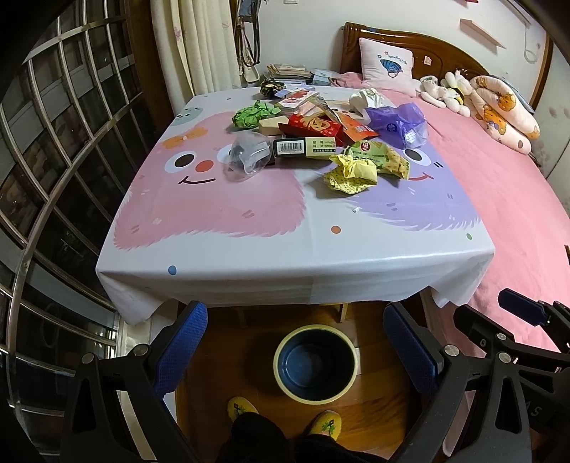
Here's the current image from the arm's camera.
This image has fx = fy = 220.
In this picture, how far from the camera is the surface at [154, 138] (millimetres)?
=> Depth: 727 millimetres.
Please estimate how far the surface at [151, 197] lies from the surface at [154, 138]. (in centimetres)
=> Looks like 66.6 centimetres.
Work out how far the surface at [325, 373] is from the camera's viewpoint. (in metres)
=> The surface at [325, 373] sits about 0.707 metres away.
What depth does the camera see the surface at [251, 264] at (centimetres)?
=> The surface at [251, 264] sits about 24.9 centimetres away.
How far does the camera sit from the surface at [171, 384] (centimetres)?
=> Looks like 6.7 centimetres.
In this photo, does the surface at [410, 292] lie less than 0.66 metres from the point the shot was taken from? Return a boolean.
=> True
